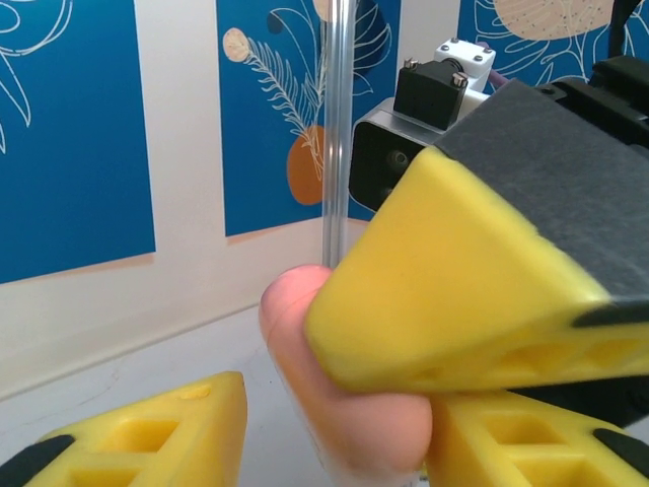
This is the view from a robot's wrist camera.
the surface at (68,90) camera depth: 47.5 centimeters.
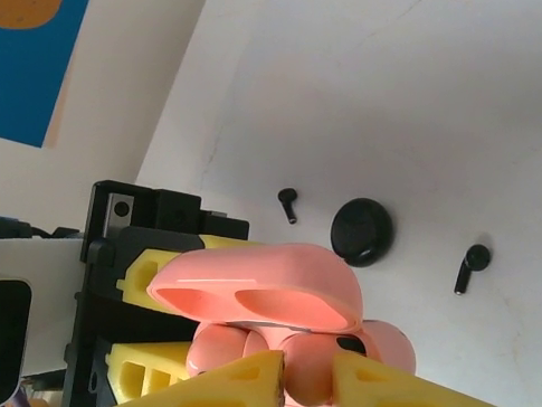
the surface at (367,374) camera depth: 7.9 centimeters.
